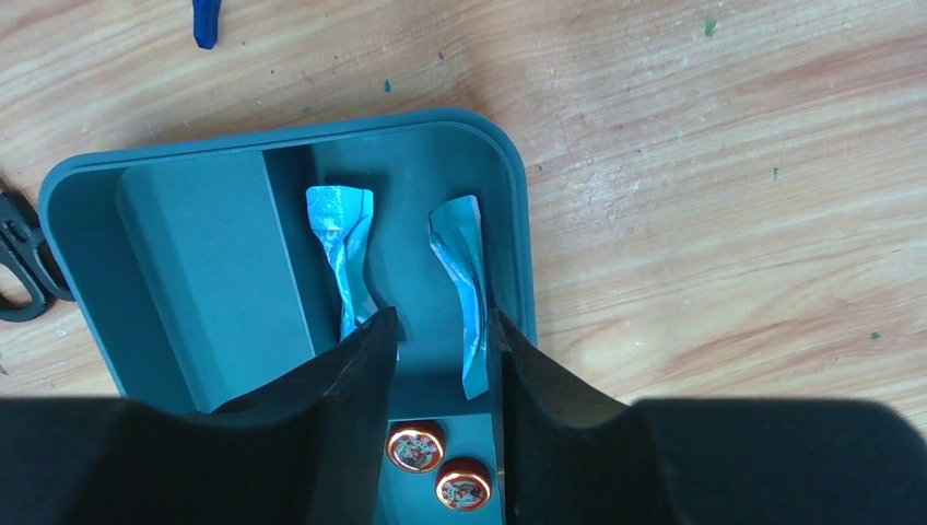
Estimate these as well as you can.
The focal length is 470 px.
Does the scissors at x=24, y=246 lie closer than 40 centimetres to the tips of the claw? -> Yes
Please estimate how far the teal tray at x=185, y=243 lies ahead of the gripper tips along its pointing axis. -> Still 3.9 centimetres.
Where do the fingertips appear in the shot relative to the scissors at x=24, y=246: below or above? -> The fingertips appear below the scissors at x=24, y=246 in the shot.
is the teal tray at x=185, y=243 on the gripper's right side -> No
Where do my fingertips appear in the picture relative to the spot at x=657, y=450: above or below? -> The fingertips appear above the spot at x=657, y=450 in the picture.
